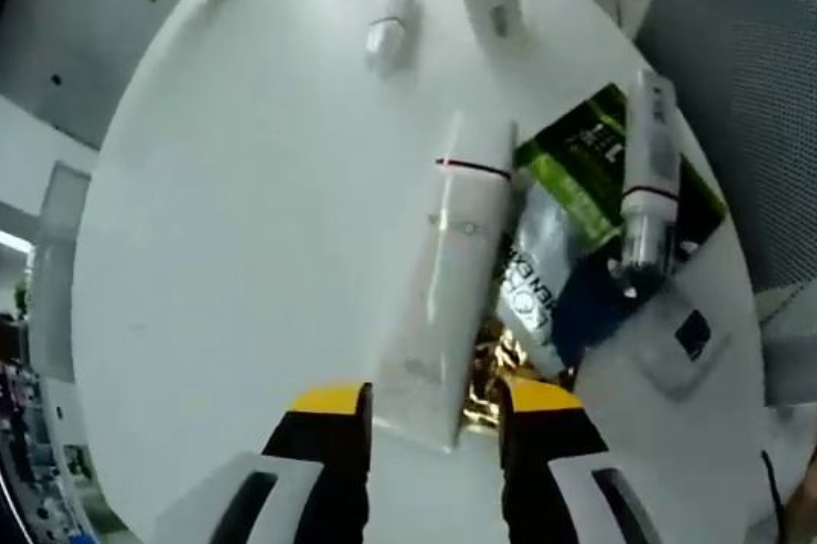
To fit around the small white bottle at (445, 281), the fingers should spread 38 mm.
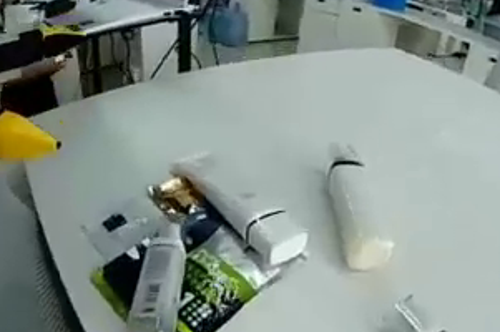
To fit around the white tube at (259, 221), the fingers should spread 37 mm.
